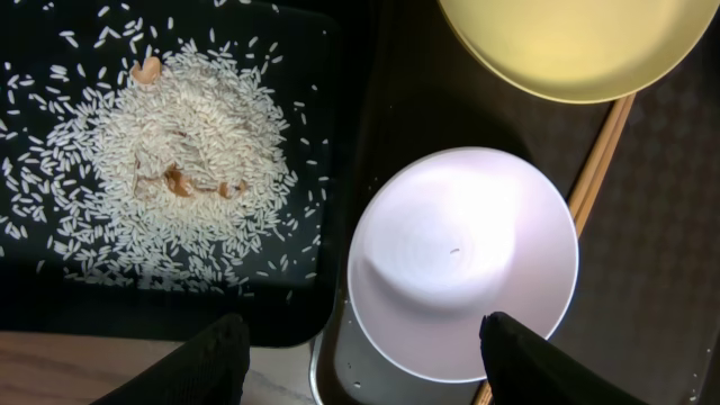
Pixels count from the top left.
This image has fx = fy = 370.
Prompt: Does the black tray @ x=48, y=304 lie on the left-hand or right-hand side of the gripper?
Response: left

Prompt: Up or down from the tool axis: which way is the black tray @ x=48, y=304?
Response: down

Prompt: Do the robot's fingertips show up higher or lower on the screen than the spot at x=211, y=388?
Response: higher

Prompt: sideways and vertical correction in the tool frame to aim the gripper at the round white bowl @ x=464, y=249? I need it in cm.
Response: 6.3 centimeters to the right, 5.3 centimeters down

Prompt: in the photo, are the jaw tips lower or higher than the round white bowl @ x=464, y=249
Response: lower

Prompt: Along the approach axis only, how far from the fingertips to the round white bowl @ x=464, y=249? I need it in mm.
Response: ~120 millimeters

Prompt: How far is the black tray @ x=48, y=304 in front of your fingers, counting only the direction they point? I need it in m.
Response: ~0.073 meters

